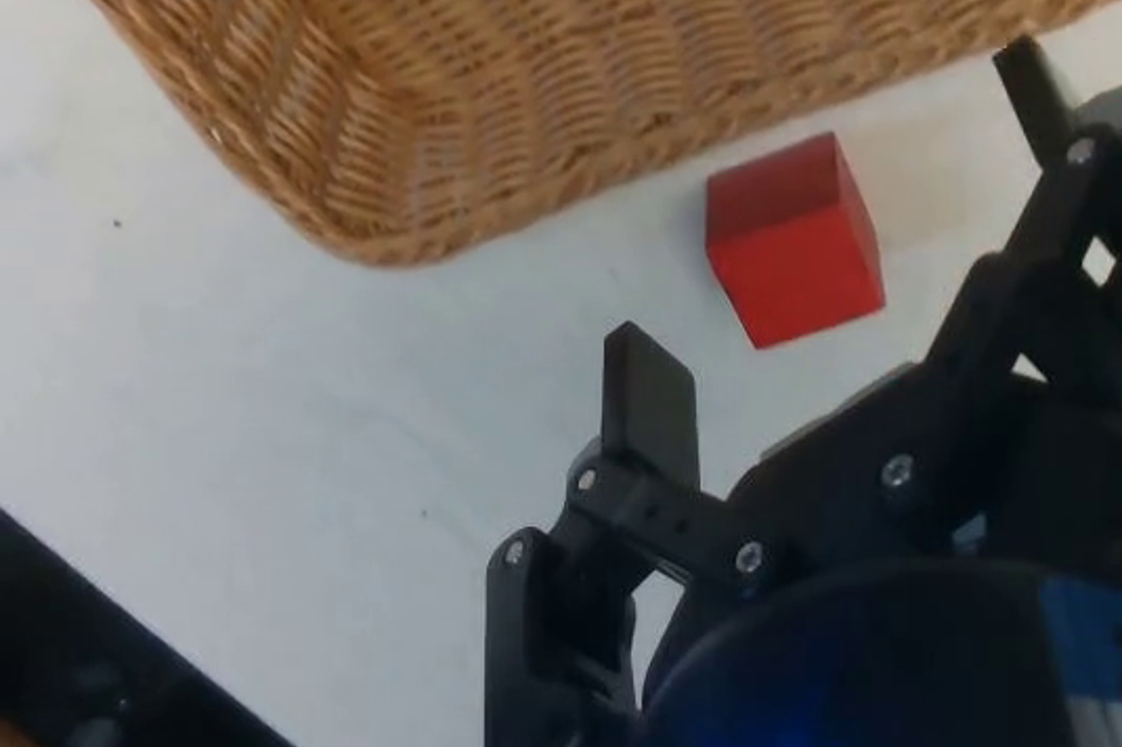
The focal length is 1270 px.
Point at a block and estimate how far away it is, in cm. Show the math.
Location: (793, 252)
Edges: (760, 160), (823, 329)
Size in pixels = sqrt((823 - 760)^2 + (329 - 160)^2) = 180 px
Real size: about 6.4 cm
Distance from the camera = focal length * real size / size in pixels = 1270 * 6.4 / 180 = 45.2 cm
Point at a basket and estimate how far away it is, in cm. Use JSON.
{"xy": [416, 116], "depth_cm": 43.4}
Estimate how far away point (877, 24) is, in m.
0.37
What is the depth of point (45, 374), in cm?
54.0
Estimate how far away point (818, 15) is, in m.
0.38
